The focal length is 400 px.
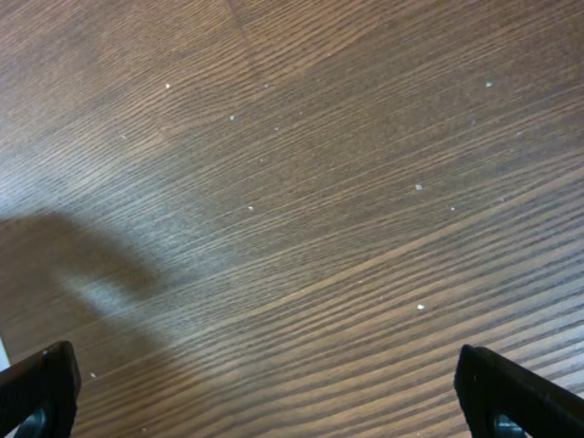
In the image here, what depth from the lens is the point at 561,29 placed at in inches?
8.45

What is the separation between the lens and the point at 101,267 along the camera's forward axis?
0.263m

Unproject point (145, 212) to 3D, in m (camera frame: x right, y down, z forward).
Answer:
(-0.097, -0.004, 0.258)

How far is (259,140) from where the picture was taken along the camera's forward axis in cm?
24.4

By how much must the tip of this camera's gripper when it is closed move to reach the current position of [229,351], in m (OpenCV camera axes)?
(-0.036, 0.048, 0.151)

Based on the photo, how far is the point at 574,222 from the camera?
212 mm

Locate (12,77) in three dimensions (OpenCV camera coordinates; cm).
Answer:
(-20.6, -10.5, 28.1)

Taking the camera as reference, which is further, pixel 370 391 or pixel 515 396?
pixel 370 391

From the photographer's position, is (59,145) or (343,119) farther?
(59,145)

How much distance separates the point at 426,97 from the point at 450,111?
15 millimetres

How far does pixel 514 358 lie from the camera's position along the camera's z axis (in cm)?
21.6

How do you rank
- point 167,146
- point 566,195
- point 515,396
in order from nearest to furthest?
point 515,396 → point 566,195 → point 167,146

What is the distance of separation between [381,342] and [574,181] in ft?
0.441

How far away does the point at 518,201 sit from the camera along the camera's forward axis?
21.7 centimetres

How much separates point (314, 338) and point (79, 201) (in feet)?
0.603

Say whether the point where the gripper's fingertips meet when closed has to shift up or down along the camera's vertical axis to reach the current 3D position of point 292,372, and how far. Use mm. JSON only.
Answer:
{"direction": "down", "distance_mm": 58}

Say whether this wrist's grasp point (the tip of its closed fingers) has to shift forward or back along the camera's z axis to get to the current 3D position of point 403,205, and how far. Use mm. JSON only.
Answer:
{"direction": "forward", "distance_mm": 133}

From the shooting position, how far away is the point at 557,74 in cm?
21.4

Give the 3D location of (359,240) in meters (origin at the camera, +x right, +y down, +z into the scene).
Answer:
(0.039, 0.012, 0.232)

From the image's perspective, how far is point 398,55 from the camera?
23.0 centimetres

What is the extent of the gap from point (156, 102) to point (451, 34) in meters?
0.186

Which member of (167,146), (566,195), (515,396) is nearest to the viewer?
(515,396)

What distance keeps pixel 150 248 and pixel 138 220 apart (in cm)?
2.1

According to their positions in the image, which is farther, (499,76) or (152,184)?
(152,184)

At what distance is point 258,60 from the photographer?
0.246m

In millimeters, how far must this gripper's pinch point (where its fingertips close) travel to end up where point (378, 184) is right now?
156

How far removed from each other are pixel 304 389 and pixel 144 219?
0.487 ft
